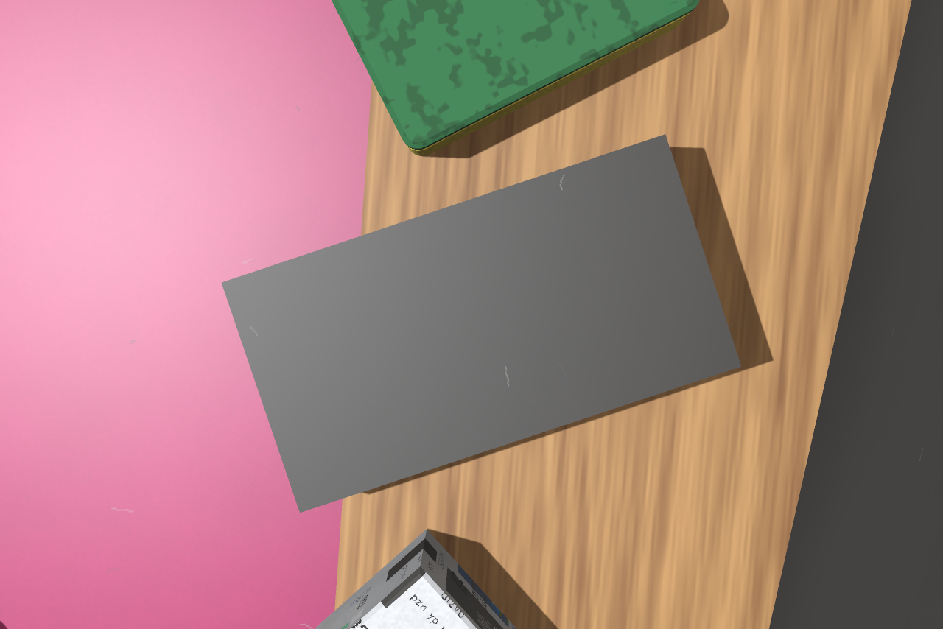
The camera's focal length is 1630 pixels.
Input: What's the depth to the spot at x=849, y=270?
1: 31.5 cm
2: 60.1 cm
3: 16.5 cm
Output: 1
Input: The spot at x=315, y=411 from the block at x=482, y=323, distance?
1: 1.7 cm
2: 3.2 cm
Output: 2
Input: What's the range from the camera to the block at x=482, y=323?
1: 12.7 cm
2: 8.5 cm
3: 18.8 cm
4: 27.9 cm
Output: 4
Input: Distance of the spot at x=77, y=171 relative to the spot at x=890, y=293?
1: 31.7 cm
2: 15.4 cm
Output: 2
